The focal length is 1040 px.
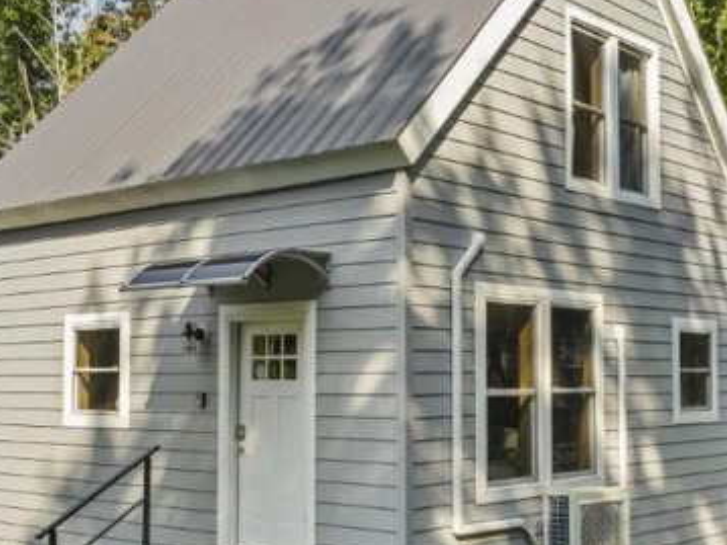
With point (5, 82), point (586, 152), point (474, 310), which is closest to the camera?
point (474, 310)

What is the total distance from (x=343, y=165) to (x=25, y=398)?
4.38 m

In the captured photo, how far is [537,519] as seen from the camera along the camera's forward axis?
7.61 meters

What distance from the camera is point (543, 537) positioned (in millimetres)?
7545

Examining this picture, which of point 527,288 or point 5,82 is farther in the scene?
point 5,82

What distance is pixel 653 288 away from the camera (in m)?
9.27

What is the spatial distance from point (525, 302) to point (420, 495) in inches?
71.5

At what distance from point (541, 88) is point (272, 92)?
2.12 metres

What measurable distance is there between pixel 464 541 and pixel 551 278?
2189 millimetres

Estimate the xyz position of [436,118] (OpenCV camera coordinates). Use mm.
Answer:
(488, -1018, 6956)

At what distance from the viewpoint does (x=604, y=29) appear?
884cm

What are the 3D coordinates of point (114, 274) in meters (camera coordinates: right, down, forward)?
(-2.11, 0.02, 8.85)

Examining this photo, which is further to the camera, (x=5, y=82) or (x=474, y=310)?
(x=5, y=82)

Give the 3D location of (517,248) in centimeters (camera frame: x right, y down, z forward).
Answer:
(115, -18, 772)

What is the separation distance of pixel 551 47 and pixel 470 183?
5.31 feet

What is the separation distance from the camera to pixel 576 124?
8.64 m

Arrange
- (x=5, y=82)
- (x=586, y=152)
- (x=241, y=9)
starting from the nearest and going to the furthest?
(x=586, y=152)
(x=241, y=9)
(x=5, y=82)

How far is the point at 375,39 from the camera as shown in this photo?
8.16 metres

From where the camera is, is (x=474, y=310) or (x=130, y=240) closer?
(x=474, y=310)

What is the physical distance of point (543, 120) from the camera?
8.13 m

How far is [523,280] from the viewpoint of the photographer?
305 inches

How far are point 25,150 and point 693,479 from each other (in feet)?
24.0

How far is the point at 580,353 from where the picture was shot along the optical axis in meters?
8.35
